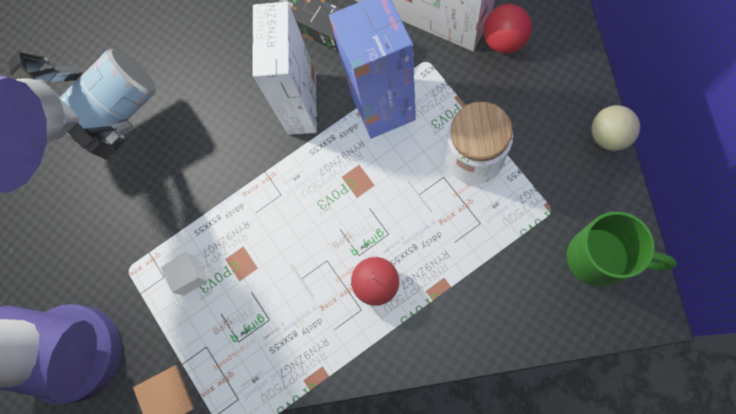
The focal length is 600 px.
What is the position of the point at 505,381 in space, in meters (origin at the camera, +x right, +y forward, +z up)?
(0.341, 1.496, -0.432)

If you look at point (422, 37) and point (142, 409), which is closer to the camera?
point (142, 409)

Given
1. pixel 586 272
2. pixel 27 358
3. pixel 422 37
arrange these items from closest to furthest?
pixel 27 358
pixel 586 272
pixel 422 37

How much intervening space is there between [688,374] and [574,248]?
974mm

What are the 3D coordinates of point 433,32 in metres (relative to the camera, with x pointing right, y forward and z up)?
(0.092, 0.850, 0.246)

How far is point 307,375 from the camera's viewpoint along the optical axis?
0.755 meters

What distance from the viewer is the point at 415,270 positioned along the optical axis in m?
0.775

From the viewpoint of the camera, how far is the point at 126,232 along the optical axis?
0.825 meters

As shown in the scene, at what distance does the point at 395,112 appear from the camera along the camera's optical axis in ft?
2.532

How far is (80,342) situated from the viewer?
0.703 m

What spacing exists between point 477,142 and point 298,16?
324 mm

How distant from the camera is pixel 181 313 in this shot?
789 mm

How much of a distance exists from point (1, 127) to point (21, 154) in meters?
0.032

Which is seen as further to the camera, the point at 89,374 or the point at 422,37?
the point at 422,37

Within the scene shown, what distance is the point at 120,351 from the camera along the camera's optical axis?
0.778 meters

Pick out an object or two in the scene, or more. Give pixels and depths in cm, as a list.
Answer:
- box (284,67): 66.3 cm
- ball (615,127): 74.2 cm
- can (109,90): 72.5 cm

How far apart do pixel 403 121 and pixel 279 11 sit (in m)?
0.222

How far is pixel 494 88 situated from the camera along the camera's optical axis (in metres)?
0.827
